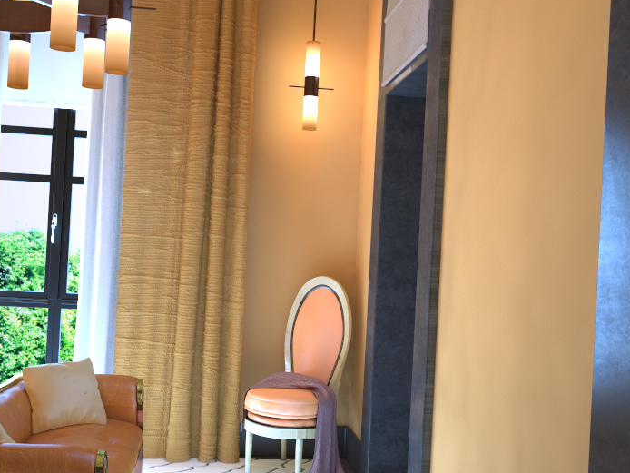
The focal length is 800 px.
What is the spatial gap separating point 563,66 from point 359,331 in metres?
2.98

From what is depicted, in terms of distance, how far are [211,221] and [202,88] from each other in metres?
0.79

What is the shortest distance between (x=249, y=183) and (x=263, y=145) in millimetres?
321

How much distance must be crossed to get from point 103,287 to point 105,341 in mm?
325

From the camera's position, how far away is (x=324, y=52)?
5118mm

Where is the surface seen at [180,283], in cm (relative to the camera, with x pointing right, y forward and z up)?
(-80, 480, -28)

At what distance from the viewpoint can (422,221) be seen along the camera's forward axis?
3426mm

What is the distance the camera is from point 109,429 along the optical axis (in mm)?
3818

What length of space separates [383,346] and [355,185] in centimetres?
123

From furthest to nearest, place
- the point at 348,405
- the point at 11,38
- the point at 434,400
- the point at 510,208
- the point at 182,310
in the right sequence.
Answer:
the point at 348,405, the point at 182,310, the point at 11,38, the point at 434,400, the point at 510,208

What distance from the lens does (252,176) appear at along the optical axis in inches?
199

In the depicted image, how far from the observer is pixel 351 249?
5.13 m

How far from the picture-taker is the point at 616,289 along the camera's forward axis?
1.39m

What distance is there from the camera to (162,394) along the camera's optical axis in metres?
4.83

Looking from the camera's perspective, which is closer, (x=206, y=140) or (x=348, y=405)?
(x=206, y=140)

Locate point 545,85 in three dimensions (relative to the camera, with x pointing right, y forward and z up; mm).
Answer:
(658, 2306, 430)

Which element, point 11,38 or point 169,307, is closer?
point 11,38

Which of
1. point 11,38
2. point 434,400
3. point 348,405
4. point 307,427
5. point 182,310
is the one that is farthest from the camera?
point 348,405

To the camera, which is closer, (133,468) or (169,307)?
(133,468)

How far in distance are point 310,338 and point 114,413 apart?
50.1 inches

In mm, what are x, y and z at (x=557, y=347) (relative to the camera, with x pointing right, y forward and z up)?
(642, 2126, -293)

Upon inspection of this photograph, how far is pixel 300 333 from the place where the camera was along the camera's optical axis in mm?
4898

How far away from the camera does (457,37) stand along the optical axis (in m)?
3.20
